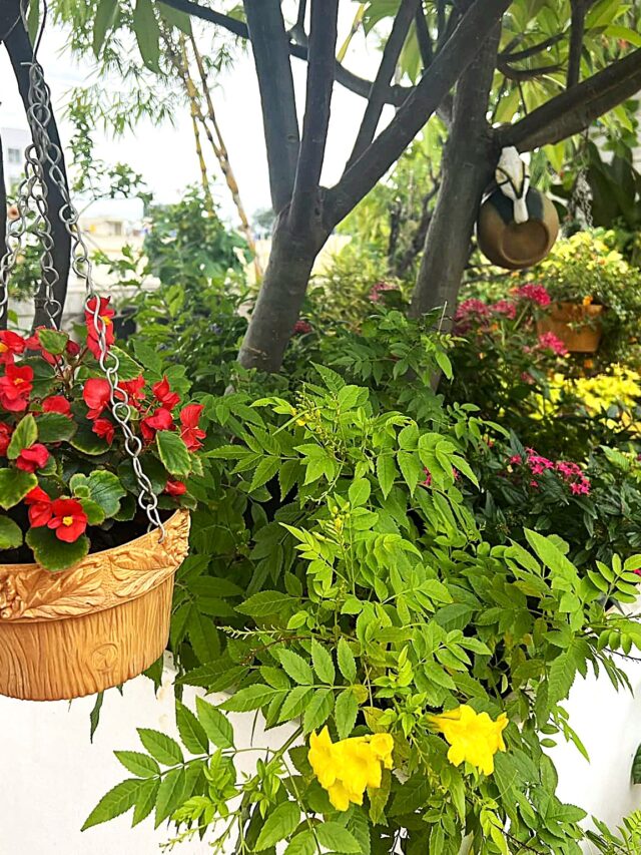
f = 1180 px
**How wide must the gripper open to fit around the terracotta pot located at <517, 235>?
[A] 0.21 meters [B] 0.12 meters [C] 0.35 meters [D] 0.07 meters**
[A]

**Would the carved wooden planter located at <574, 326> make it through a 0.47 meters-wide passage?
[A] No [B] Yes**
[B]

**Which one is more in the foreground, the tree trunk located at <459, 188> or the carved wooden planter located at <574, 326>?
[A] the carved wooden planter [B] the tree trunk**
[B]

